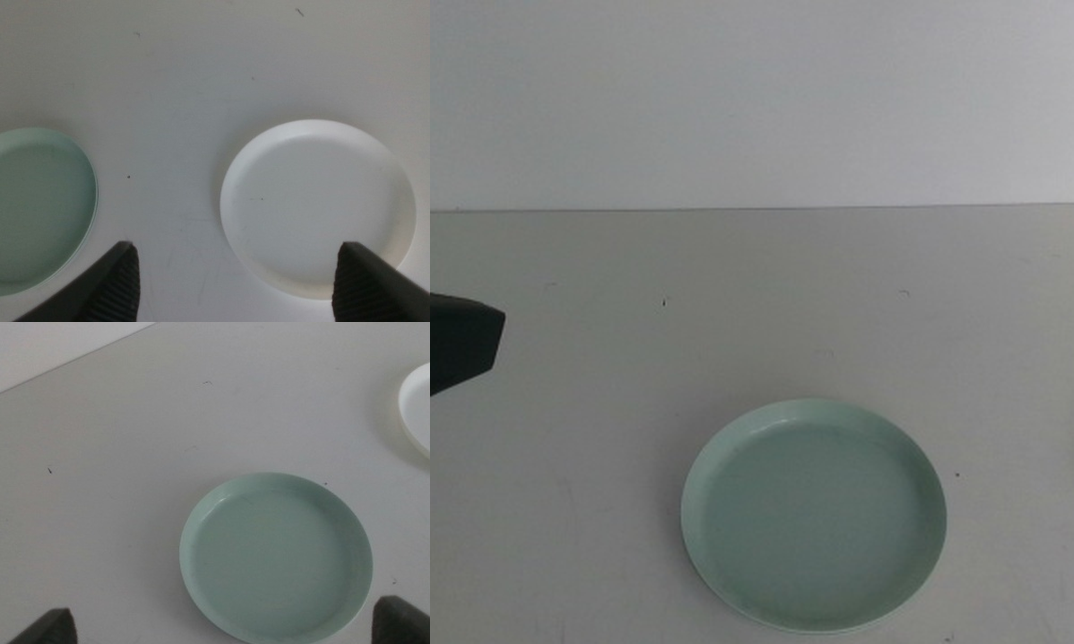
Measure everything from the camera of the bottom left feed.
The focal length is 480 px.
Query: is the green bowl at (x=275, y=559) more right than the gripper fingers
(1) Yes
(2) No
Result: 1
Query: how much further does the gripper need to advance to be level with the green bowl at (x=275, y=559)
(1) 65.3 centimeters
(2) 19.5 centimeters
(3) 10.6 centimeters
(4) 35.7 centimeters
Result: 4
